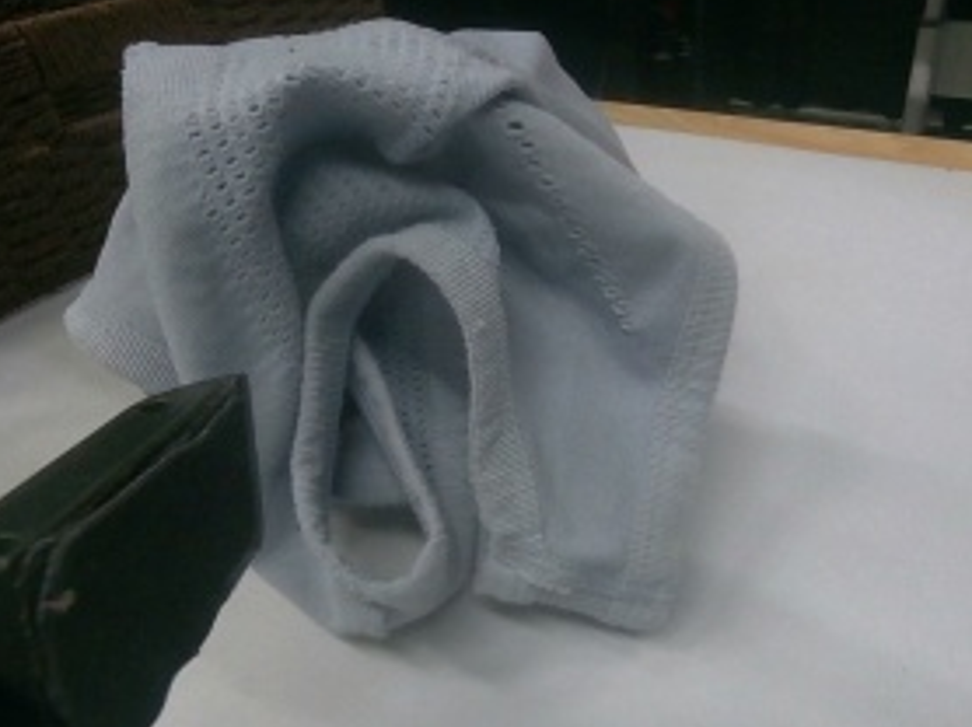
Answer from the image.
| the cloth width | 159 mm. |
